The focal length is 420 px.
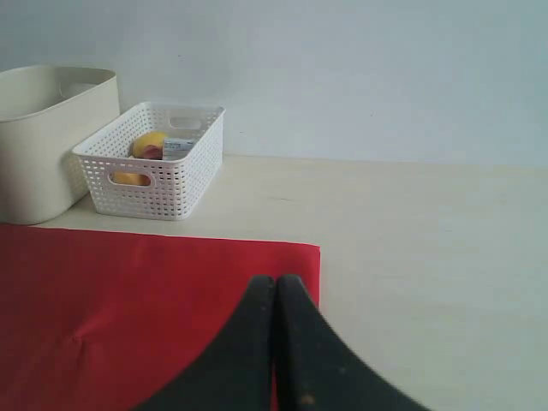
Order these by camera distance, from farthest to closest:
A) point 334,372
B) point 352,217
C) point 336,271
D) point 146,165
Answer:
point 352,217 → point 146,165 → point 336,271 → point 334,372

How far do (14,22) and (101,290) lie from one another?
0.49 m

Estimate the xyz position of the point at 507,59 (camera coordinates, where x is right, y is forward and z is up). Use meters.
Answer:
(0.332, 0.602, 0.182)

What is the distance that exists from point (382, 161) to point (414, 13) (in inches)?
9.05

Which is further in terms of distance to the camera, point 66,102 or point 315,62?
point 315,62

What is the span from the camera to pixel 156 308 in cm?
39.9

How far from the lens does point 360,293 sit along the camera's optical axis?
43.2 centimetres

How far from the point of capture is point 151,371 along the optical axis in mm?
343

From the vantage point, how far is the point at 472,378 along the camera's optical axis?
34.8 centimetres

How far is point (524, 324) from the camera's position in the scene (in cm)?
39.8

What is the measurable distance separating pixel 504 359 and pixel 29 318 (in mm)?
422

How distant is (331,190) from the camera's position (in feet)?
2.04

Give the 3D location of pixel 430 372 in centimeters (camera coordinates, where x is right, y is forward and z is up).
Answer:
(13.1, 35.2, -15.2)

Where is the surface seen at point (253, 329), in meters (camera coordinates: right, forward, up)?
(-0.004, 0.086, -0.029)

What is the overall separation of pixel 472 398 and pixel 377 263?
0.17 metres

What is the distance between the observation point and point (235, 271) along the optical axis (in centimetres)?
43.8

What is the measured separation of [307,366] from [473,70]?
644mm

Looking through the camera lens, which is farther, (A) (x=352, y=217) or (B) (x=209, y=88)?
(B) (x=209, y=88)

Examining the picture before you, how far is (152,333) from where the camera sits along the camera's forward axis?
0.38 meters

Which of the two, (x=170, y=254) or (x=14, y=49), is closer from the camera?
(x=170, y=254)

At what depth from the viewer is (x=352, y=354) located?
7.8cm

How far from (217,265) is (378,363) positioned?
18.4 centimetres

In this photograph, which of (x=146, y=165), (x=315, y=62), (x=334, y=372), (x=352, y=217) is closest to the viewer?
(x=334, y=372)
